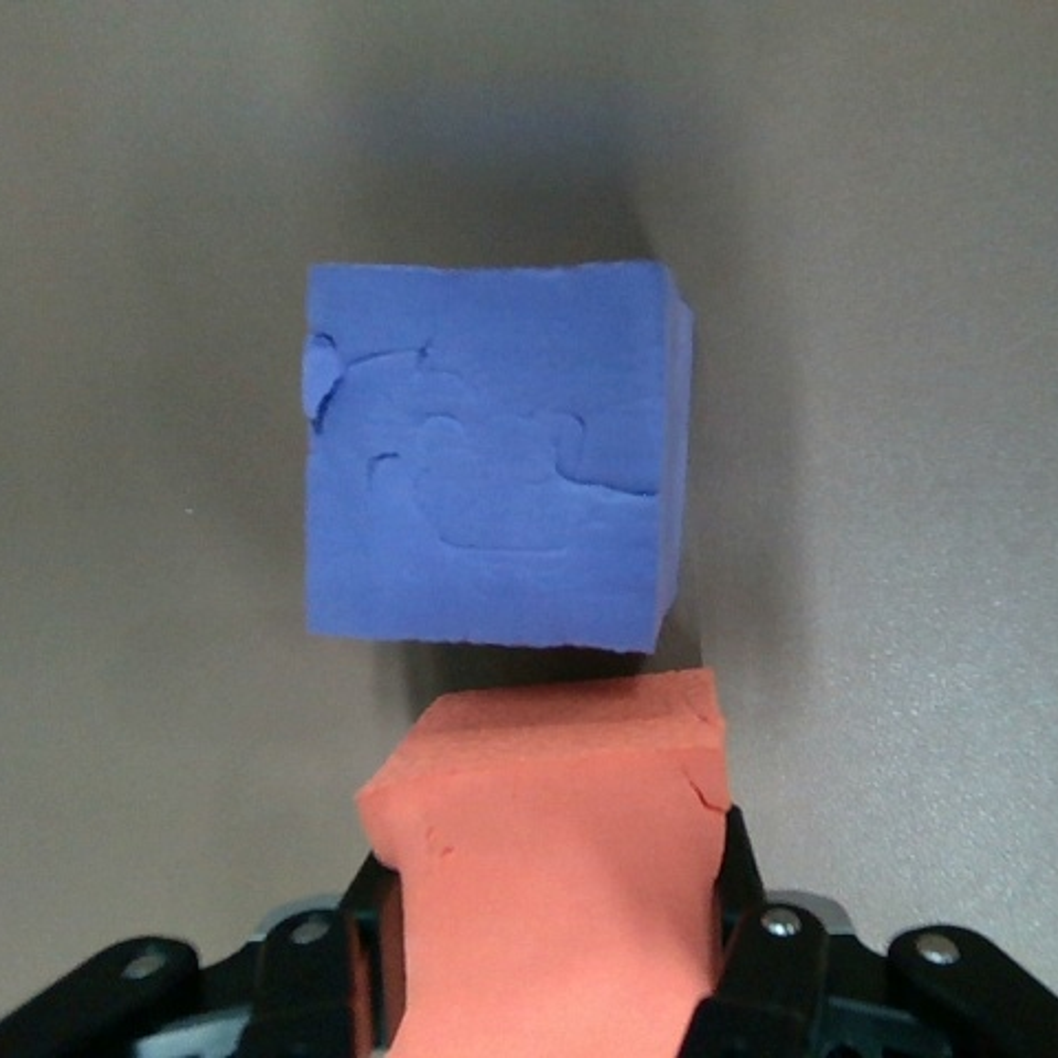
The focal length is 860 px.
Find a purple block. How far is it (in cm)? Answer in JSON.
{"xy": [492, 452], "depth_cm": 13.6}
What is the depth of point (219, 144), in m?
0.198
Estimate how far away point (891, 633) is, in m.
0.188
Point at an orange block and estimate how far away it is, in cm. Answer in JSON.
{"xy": [556, 862], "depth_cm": 13.1}
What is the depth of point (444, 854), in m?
0.131
